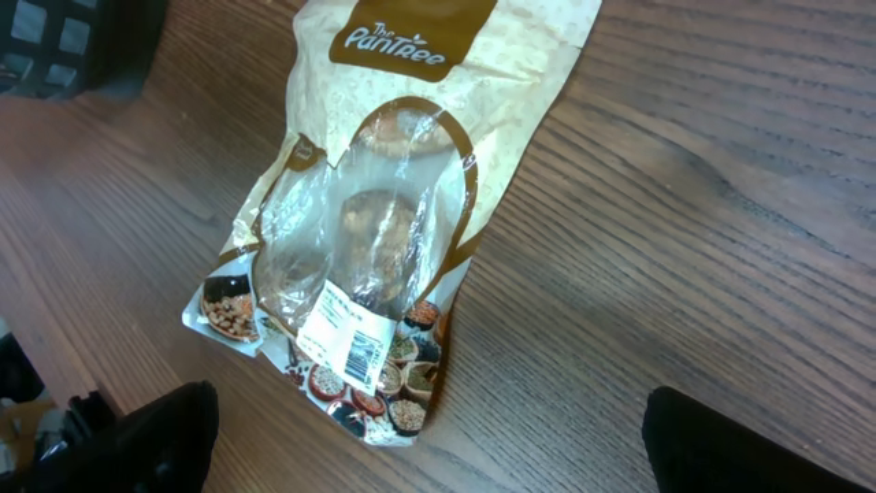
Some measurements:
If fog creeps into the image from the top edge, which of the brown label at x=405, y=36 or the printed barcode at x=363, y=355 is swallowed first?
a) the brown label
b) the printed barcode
a
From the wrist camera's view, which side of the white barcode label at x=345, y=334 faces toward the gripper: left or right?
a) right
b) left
a
